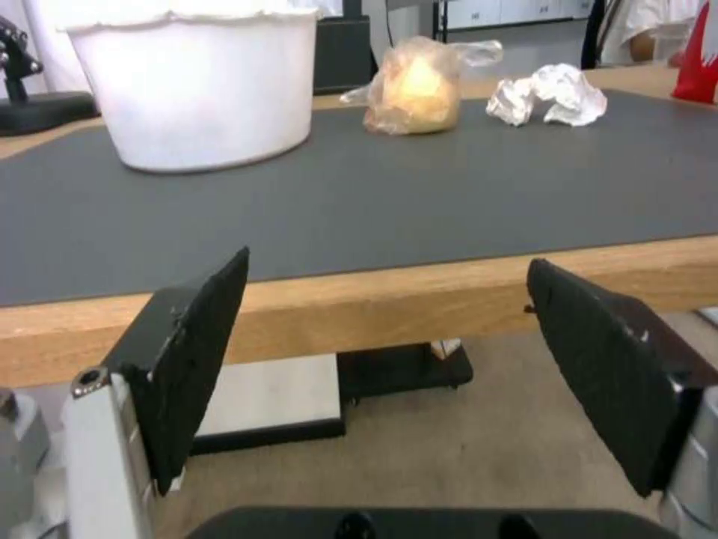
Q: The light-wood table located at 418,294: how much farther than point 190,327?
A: Roughly 9.2cm farther from the camera.
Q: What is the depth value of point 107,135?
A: 47.5cm from the camera.
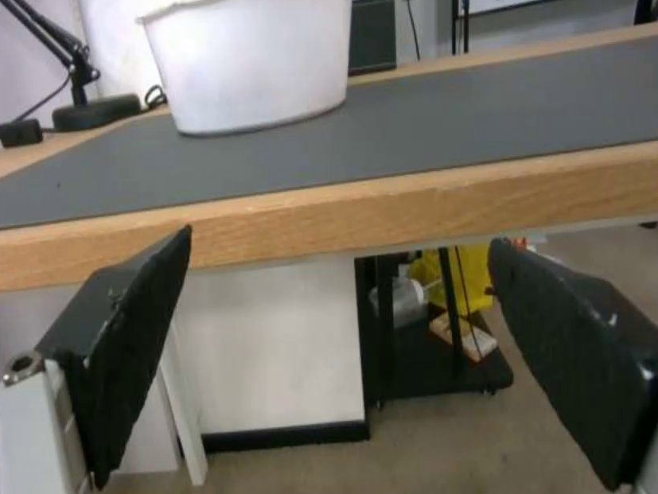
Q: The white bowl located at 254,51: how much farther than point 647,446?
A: Roughly 26.6cm farther from the camera.
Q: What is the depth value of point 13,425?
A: 6.4cm from the camera.
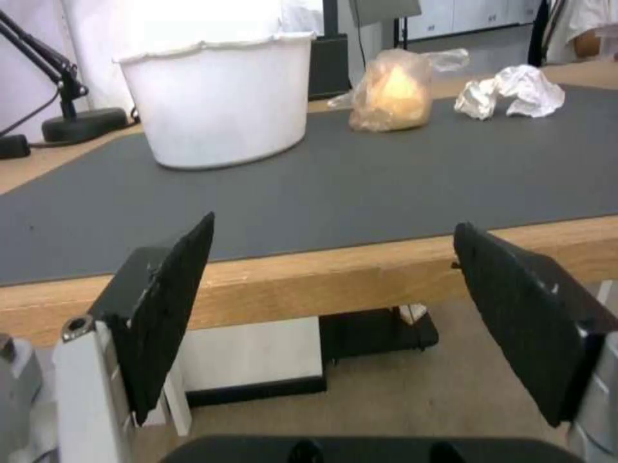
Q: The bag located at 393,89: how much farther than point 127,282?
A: Roughly 29.9cm farther from the camera.
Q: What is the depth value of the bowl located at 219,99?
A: 31.3cm from the camera.
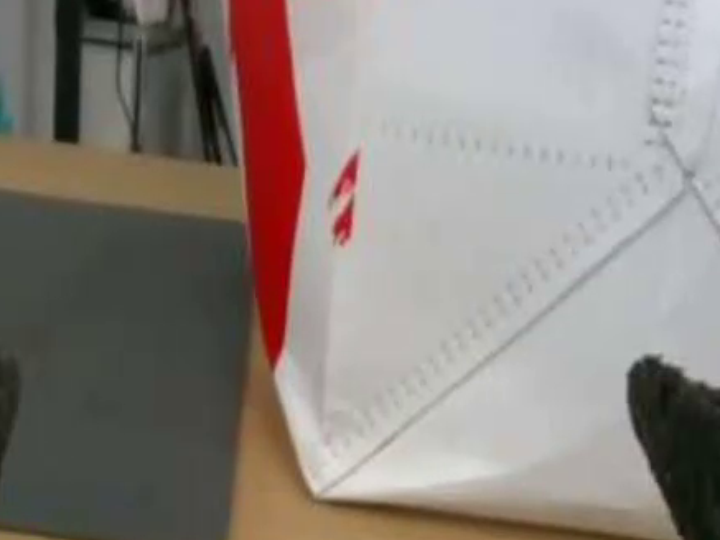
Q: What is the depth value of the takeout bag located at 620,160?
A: 26.0cm from the camera.
